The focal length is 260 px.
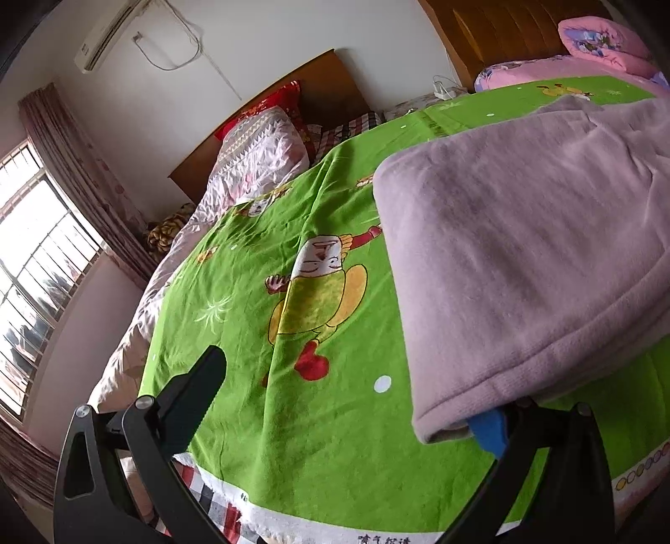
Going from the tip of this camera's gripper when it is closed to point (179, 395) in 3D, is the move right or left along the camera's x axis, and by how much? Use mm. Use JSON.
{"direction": "left", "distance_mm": 51}

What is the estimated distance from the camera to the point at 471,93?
1048mm

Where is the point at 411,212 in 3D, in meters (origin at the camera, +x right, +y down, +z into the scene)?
(0.045, -0.036, 0.140)

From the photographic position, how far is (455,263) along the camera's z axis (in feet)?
0.332

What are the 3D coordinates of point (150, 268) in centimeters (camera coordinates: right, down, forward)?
(-134.3, -5.5, 156.2)

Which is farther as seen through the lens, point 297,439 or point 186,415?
point 297,439

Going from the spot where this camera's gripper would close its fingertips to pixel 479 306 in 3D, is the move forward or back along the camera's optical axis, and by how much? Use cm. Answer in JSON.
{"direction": "back", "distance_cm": 4.8}

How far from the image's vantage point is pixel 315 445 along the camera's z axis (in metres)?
0.128

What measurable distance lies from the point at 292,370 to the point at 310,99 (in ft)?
5.101

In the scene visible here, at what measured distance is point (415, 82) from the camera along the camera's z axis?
1152 millimetres

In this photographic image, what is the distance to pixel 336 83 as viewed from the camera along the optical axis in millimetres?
1189

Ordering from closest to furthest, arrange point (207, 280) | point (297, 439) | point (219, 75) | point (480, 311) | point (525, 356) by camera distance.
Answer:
point (525, 356)
point (480, 311)
point (297, 439)
point (207, 280)
point (219, 75)

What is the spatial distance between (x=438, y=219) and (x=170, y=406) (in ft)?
0.457

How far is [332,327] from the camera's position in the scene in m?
0.184

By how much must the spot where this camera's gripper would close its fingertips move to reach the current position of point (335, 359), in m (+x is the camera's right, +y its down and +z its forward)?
(0.001, 0.020, 0.034)

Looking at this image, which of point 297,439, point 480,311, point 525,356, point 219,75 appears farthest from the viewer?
point 219,75

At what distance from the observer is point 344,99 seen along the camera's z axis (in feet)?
4.155

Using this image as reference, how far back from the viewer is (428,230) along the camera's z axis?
122mm

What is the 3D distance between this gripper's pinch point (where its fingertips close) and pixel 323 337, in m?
0.052

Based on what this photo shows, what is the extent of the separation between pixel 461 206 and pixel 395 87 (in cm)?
154.3

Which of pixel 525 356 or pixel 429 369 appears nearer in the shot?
pixel 525 356

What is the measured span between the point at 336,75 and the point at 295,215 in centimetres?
134.5

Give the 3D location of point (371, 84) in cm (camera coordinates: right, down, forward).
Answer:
(22.3, -111.9, 120.1)

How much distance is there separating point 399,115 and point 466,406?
1384mm

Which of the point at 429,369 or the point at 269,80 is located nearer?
the point at 429,369

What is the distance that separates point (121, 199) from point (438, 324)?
237.3 cm

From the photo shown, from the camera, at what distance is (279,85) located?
1202mm
